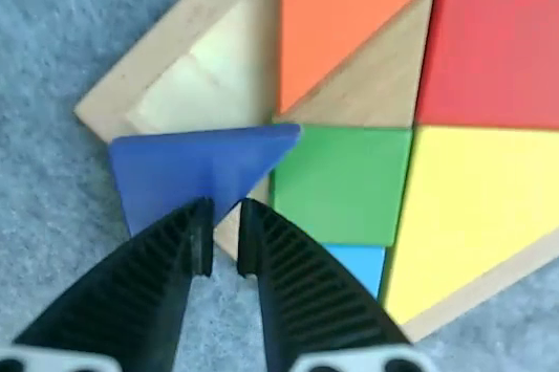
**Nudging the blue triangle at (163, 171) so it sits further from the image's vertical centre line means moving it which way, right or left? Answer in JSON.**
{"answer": "left"}

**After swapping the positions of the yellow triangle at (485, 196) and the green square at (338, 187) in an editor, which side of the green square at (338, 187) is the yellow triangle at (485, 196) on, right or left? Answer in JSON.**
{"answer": "left"}

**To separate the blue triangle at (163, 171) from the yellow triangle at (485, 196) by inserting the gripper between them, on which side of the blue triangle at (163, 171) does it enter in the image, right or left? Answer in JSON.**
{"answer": "right"}

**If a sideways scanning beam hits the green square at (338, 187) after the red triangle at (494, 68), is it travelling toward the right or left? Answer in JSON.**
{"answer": "left"}

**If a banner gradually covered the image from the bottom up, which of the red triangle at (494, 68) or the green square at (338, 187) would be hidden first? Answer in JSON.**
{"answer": "the green square"}

